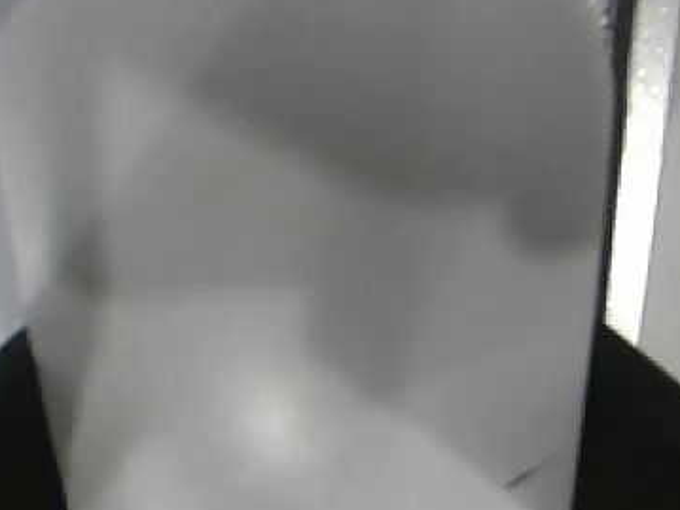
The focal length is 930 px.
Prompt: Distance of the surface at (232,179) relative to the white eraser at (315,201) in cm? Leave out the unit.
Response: 0.9

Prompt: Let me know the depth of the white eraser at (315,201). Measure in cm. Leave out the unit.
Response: 9.2

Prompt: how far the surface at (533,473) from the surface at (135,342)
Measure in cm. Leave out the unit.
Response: 4.6

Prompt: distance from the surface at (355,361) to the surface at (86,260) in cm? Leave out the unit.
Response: 3.0

